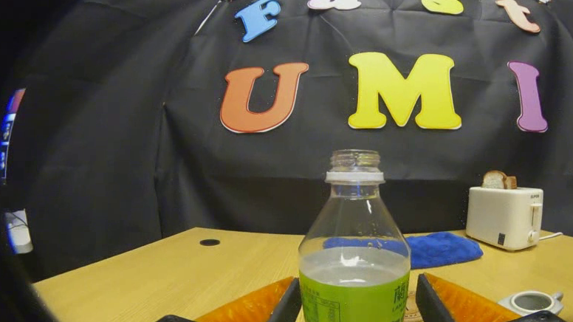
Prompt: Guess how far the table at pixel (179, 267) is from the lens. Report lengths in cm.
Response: 35.4 centimetres.

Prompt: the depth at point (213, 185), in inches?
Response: 28.1 inches.

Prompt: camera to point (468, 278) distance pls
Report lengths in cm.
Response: 22.7 centimetres.

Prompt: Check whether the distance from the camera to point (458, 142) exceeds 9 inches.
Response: Yep.

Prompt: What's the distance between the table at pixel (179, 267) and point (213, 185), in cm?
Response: 38.1 centimetres.

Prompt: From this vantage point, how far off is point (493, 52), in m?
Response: 0.494 metres.

